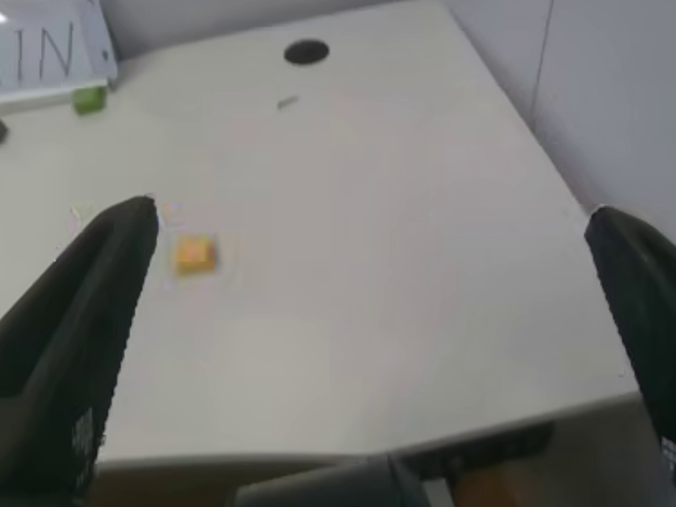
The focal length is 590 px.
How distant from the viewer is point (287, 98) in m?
0.687

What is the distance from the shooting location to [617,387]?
0.431 metres

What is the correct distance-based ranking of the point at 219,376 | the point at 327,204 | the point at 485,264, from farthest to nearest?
1. the point at 327,204
2. the point at 485,264
3. the point at 219,376

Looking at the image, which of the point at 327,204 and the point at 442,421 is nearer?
the point at 442,421

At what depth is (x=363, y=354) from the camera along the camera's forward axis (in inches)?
18.33

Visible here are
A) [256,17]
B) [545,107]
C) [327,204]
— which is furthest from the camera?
[256,17]

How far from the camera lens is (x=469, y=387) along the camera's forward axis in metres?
0.442

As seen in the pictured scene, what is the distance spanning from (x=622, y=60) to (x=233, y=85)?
43.3 centimetres

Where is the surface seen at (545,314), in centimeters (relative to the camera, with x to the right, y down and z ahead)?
(16.7, 4.9, 47.5)

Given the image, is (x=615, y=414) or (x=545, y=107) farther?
(x=545, y=107)

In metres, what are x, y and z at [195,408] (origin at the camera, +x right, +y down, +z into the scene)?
(-0.109, 0.119, 0.448)

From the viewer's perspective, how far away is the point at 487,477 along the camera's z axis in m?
0.489

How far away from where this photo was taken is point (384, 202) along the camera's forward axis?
568mm

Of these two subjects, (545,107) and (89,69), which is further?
(89,69)

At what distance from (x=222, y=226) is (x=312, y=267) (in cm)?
10.6

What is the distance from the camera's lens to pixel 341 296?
1.651 feet

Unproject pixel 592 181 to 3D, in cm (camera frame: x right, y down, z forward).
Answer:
(24.5, -7.0, 56.8)

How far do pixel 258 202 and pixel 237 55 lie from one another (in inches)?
10.81

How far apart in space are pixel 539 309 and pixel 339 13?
0.518 metres

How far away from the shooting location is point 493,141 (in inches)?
24.07

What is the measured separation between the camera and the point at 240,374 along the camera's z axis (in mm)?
464

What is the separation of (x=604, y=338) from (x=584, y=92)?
0.756ft

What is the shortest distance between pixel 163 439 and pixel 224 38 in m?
0.552
